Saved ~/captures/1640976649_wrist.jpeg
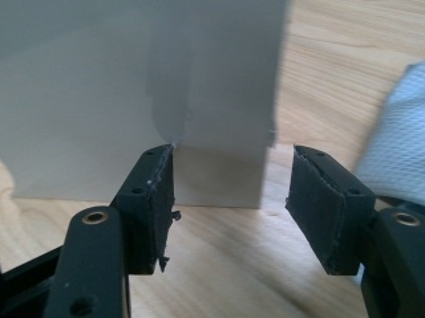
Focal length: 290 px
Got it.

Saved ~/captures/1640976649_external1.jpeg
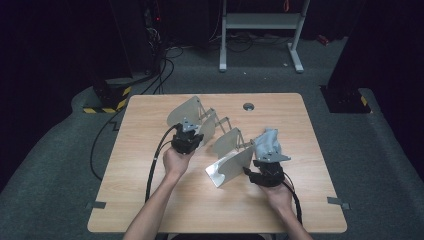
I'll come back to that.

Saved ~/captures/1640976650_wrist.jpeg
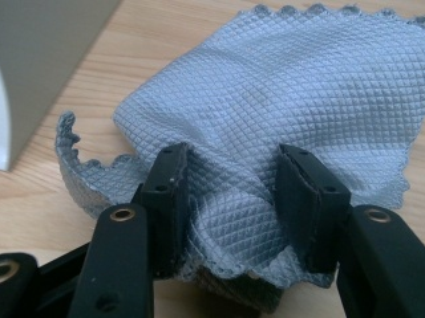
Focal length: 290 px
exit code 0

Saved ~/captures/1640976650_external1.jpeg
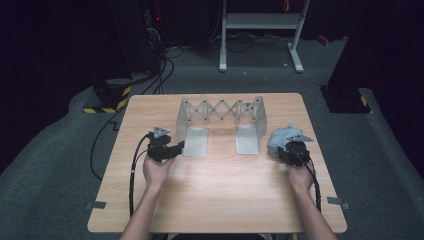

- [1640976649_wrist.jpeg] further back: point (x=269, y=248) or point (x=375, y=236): point (x=269, y=248)
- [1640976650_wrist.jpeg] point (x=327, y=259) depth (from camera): 7.6 cm
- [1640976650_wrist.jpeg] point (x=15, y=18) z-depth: 16.3 cm
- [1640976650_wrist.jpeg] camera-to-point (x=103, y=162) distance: 11.4 cm
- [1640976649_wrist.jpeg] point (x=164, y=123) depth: 9.5 cm
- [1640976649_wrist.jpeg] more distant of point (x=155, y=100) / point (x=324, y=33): point (x=324, y=33)
